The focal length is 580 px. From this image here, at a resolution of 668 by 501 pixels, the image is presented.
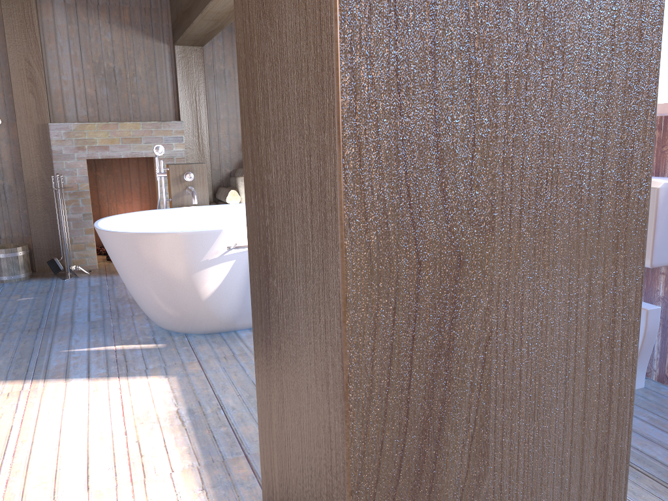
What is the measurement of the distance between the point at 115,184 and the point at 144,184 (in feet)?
1.03

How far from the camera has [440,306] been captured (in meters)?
0.39

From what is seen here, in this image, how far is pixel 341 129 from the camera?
0.34 m

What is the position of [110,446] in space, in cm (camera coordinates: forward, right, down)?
(217, -84, 74)

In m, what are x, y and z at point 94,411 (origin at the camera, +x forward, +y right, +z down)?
(2.45, -1.01, 0.68)

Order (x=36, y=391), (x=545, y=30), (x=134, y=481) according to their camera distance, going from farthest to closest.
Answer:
(x=36, y=391)
(x=134, y=481)
(x=545, y=30)

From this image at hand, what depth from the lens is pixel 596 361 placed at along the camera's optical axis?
45 cm

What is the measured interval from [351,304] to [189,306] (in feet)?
9.79

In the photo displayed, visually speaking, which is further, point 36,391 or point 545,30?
point 36,391

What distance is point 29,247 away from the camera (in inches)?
205

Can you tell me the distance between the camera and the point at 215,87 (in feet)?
18.3

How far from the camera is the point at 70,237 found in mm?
5124

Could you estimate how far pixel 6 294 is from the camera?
444 centimetres

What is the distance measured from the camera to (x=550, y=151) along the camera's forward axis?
0.40 metres

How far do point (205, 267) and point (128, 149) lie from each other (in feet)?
8.40

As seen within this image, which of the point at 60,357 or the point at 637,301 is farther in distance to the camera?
the point at 60,357

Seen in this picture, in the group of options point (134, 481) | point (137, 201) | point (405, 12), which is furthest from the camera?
point (137, 201)

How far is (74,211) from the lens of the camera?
5.10 metres

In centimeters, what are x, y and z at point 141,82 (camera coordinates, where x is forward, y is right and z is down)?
(533, -177, -155)

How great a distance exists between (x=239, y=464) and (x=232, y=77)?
173 inches

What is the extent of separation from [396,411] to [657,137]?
2552 millimetres

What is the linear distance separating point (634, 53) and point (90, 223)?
5.33 meters

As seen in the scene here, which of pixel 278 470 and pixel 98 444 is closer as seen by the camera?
pixel 278 470
